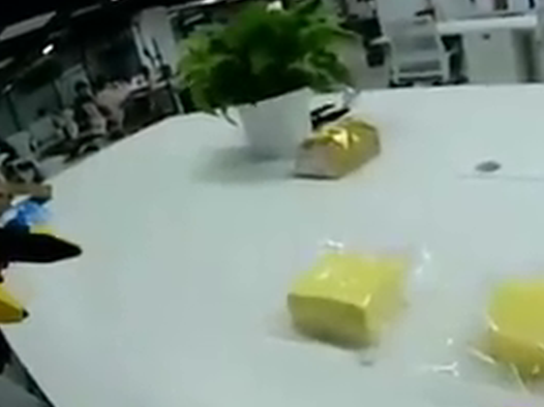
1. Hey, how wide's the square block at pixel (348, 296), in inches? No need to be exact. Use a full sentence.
The square block at pixel (348, 296) has a width of 4 inches.
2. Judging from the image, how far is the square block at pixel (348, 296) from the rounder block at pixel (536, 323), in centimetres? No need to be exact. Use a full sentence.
From the square block at pixel (348, 296) to the rounder block at pixel (536, 323) it is 15 centimetres.
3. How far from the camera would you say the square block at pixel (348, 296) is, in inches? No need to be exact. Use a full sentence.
The distance from the camera to the square block at pixel (348, 296) is 14 inches.
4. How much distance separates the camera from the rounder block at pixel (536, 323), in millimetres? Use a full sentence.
The distance from the camera to the rounder block at pixel (536, 323) is 281 millimetres.
